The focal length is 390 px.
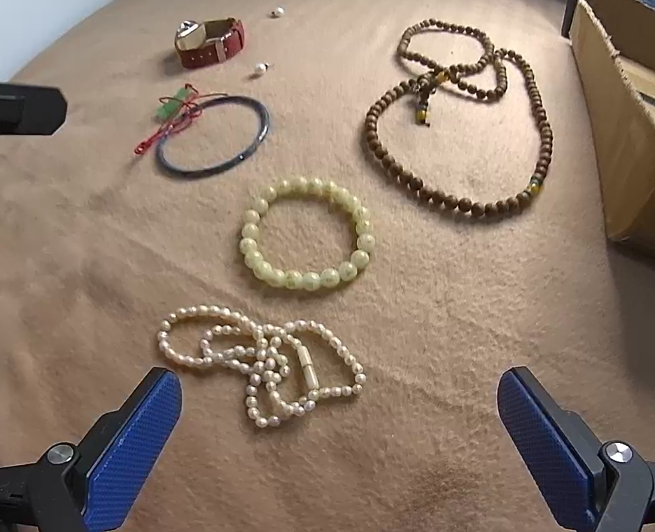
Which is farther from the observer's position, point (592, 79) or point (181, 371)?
point (592, 79)

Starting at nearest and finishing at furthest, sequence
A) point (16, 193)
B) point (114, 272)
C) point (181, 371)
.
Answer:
point (181, 371), point (114, 272), point (16, 193)

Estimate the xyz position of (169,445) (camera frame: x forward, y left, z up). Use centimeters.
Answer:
(13.1, 6.1, -6.9)

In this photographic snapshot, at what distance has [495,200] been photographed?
0.575 feet

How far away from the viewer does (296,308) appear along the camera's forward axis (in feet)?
0.514

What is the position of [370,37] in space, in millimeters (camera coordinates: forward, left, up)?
(266, -33, 178)

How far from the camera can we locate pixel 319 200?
0.183 meters

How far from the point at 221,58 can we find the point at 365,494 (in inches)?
11.53

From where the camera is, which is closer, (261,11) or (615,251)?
(615,251)

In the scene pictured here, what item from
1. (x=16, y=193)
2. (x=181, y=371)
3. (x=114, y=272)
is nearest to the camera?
(x=181, y=371)

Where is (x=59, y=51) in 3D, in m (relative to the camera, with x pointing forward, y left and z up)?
(0.341, 0.329, 0.257)

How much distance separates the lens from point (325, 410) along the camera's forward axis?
0.444 feet

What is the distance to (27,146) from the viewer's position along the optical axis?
9.72 inches

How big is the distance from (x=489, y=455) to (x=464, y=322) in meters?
0.053

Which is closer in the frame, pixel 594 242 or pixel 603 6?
pixel 594 242

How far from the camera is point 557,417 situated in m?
0.077

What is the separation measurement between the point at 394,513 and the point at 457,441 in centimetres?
3.4

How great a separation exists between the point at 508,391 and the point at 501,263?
0.072m

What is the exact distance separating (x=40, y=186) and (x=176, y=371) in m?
0.184

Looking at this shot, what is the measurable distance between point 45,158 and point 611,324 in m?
0.367

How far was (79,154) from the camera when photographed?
0.227 meters

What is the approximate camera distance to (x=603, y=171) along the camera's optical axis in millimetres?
169

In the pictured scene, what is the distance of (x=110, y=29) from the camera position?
1.136 ft
